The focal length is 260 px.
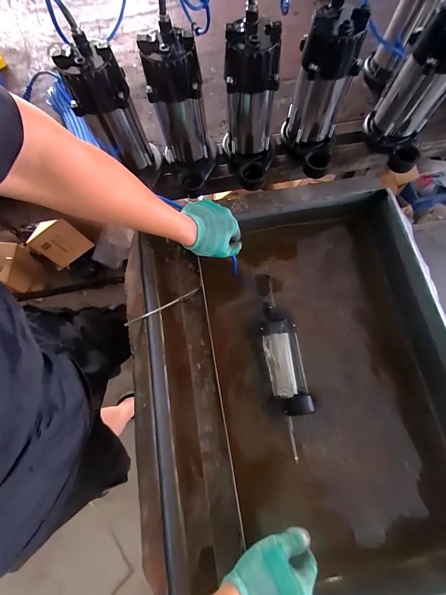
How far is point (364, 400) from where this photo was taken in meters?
0.546

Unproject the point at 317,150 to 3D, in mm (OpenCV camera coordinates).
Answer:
(207, -320, 546)

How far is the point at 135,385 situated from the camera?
475 millimetres

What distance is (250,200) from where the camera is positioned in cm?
55.8

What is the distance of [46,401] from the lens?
351mm

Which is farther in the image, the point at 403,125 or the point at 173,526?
the point at 403,125

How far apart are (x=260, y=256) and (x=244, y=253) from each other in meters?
0.047

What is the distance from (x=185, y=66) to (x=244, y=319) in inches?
18.81

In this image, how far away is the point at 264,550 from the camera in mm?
352

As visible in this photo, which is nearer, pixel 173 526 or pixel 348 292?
pixel 173 526

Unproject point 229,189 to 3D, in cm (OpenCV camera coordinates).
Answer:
(1.6, -25.9, 61.0)

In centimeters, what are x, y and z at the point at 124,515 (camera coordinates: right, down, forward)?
(-36.1, 80.6, 101.7)

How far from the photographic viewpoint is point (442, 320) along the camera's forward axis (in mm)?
487

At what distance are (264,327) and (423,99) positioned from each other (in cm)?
54.5

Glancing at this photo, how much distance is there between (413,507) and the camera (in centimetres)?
56.8

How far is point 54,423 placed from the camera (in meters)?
0.357

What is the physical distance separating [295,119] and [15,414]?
26.12 inches

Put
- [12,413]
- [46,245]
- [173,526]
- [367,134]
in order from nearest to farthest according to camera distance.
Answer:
[12,413], [173,526], [367,134], [46,245]

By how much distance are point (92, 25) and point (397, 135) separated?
3.018 ft

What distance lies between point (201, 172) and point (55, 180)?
319 millimetres

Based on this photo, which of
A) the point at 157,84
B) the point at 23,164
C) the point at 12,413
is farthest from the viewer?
the point at 157,84

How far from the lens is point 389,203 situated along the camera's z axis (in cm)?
54.4

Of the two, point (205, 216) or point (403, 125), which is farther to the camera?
point (403, 125)
